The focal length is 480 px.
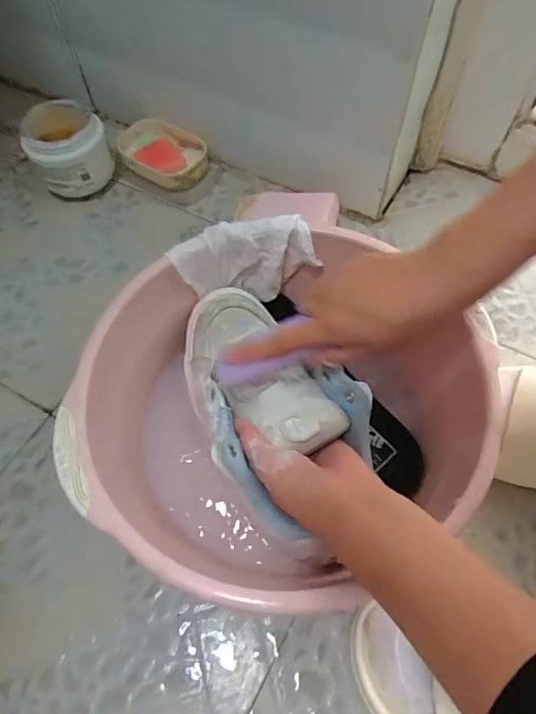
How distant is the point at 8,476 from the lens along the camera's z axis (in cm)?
46.2

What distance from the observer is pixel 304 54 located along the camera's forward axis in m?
0.457

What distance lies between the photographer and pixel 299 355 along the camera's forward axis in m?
0.352

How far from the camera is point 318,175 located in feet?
2.029

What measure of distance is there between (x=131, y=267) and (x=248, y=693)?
44.7 cm

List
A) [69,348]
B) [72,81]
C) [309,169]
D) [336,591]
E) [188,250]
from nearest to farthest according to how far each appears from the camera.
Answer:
[336,591] < [188,250] < [69,348] < [309,169] < [72,81]

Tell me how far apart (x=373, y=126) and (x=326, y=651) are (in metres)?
0.517

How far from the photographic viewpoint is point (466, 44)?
0.500m

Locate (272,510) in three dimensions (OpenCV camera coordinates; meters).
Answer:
(0.003, 0.111, 0.342)

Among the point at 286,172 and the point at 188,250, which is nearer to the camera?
the point at 188,250

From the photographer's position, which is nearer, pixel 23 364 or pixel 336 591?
pixel 336 591

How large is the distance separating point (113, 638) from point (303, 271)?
0.358 meters

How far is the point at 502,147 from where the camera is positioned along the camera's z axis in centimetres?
59.9

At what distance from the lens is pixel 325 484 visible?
0.303 meters

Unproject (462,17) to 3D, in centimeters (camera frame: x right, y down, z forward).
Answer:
(19.5, -34.0, 47.7)

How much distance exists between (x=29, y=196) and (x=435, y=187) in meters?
0.543

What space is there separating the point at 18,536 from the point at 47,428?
0.338 ft

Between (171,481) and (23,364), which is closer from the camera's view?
(171,481)

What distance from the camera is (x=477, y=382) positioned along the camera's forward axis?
1.215 ft

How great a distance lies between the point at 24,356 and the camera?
52.3 cm

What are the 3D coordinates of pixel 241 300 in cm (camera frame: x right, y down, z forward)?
(-2.4, -5.1, 43.4)

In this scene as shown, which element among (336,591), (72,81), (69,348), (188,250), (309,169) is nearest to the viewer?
(336,591)

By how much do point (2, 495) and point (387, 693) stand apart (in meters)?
0.372
